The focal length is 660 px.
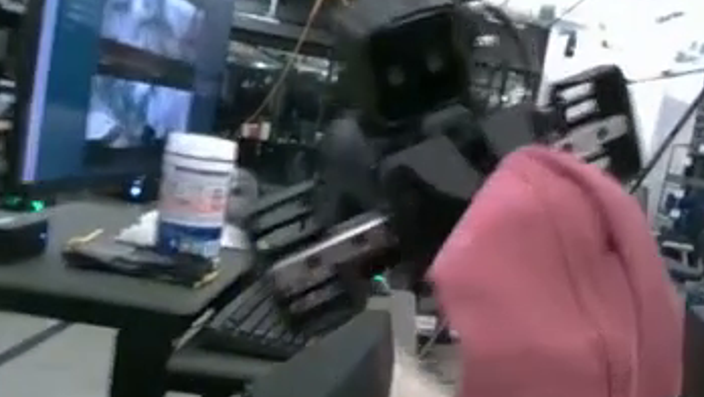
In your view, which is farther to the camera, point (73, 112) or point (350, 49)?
point (73, 112)

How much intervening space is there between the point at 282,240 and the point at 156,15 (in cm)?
100.0

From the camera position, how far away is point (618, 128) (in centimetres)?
29.6

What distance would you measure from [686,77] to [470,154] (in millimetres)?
5455

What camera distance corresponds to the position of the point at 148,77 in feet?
3.854

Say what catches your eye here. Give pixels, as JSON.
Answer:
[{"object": "cloth", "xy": [551, 349]}]

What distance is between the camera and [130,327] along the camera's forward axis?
0.966 metres

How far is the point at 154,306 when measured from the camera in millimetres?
955

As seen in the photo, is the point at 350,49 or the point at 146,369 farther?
the point at 146,369

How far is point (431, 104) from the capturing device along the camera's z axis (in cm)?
28.8

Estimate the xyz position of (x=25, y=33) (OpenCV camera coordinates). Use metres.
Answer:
(-0.391, -0.201, 0.888)

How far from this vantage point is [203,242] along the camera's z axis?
3.711 ft

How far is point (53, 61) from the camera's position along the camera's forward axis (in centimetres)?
92.8

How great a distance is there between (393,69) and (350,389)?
8.27 inches

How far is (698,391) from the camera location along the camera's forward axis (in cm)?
9.1

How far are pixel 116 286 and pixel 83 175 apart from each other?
170mm

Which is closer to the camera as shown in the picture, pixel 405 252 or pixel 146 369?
pixel 405 252

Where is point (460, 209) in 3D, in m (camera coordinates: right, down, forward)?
(0.042, 0.004, 0.248)
